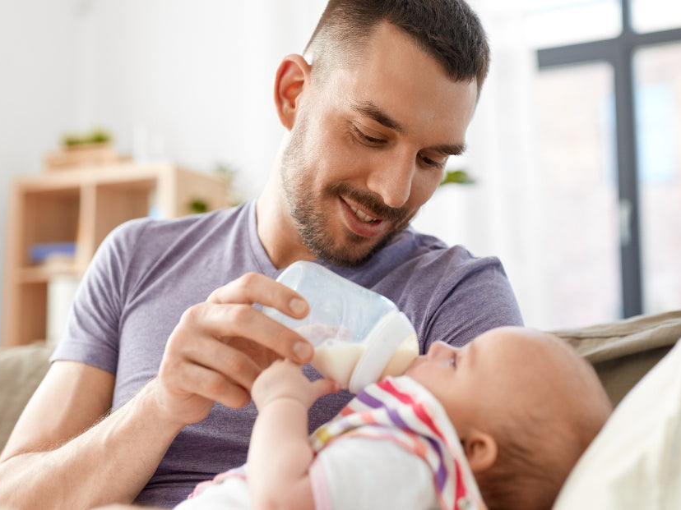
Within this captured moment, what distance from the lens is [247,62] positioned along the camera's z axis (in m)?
3.89

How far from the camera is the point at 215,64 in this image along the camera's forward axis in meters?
3.97

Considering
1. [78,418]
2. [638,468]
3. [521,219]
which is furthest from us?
[521,219]

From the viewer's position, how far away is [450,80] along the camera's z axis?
1.25 metres

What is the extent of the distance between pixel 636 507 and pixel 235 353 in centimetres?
46

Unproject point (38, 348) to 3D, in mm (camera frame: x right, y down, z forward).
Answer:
(-708, 220, 1700)

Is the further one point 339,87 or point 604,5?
point 604,5

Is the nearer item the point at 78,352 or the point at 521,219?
the point at 78,352

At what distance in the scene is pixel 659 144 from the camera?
3.40m

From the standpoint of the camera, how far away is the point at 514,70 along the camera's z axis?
328cm

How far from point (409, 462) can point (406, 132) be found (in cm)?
65

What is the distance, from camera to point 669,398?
682 mm

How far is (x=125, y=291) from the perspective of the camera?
137 cm

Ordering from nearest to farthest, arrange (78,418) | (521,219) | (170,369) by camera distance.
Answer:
(170,369)
(78,418)
(521,219)

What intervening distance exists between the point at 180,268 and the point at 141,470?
412mm

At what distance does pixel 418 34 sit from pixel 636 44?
2574 mm

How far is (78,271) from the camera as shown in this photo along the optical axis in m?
3.44

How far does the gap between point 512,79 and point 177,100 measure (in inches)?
73.3

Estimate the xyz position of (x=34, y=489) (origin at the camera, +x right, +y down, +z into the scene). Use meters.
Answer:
(-0.48, 0.37, 1.13)

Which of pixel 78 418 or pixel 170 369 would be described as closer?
pixel 170 369

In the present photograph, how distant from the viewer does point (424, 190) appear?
4.38 feet

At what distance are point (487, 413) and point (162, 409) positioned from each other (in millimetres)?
442

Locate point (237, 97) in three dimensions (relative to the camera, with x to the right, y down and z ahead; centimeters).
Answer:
(-56, -85, 390)
